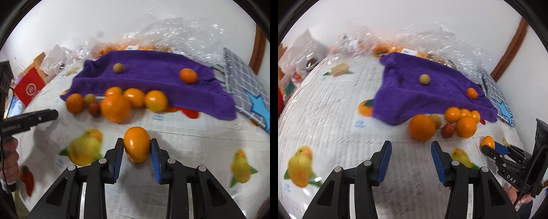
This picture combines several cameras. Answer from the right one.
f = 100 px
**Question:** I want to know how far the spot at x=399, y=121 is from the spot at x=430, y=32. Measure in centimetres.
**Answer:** Somewhere around 43.4 centimetres.

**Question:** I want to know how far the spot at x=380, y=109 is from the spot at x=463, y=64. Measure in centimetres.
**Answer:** Somewhere around 41.7 centimetres.

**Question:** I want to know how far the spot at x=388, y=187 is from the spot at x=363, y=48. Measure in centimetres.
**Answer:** Somewhere around 34.7 centimetres.

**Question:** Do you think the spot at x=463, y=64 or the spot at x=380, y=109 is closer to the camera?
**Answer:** the spot at x=380, y=109

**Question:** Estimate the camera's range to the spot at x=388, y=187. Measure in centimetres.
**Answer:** 9.9 centimetres, roughly.

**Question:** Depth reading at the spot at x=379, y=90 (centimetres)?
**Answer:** Around 17.4 centimetres.

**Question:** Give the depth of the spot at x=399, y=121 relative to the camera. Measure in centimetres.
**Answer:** Somewhere near 16.0 centimetres.

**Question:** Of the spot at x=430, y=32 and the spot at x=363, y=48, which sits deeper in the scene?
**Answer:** It's the spot at x=430, y=32.

